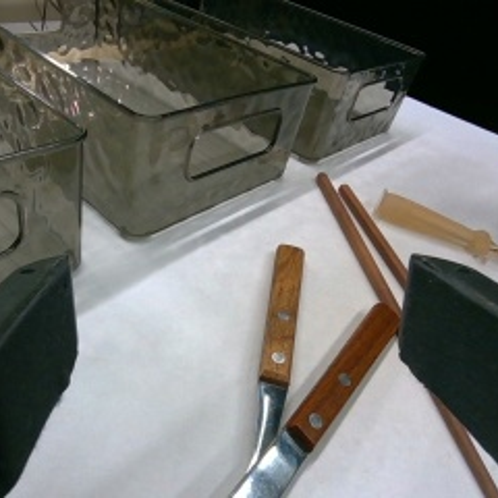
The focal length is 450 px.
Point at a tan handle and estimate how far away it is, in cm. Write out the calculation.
Location: (314, 416)
Opposite edges: (330, 366), (358, 387)
Span in pixels = sqrt((358 - 330)^2 + (387 - 366)^2) = 35 px
True span ≈ 1.5 cm
Distance = focal length * true span / span in pixels = 450 * 1.5 / 35 = 19.3 cm
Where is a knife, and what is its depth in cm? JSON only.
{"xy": [279, 472], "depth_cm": 16.4}
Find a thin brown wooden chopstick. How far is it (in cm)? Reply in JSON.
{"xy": [366, 225], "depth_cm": 31.0}
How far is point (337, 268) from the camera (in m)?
0.272
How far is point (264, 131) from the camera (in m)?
0.347
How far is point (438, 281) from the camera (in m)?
0.083
